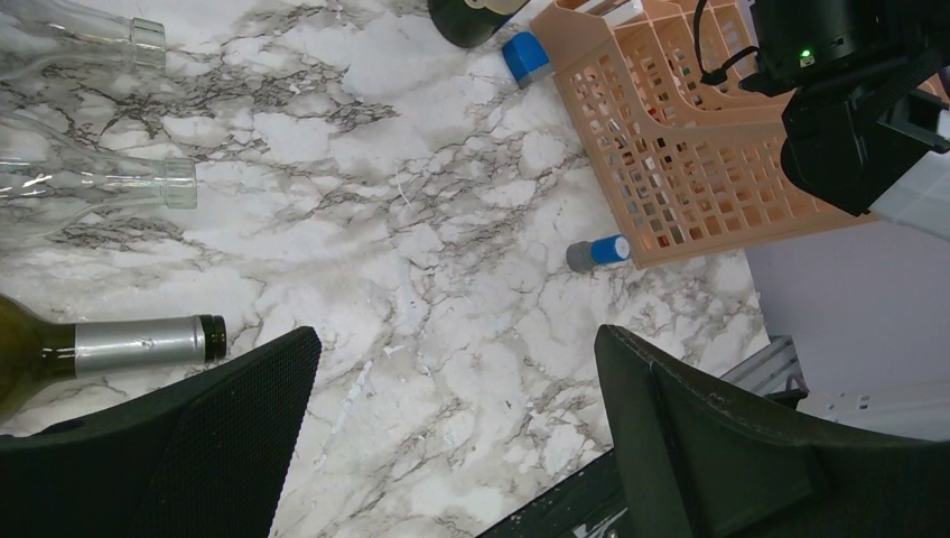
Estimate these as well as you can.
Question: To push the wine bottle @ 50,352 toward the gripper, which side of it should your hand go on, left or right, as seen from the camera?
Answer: left

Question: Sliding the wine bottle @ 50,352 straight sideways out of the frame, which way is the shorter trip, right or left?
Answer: left

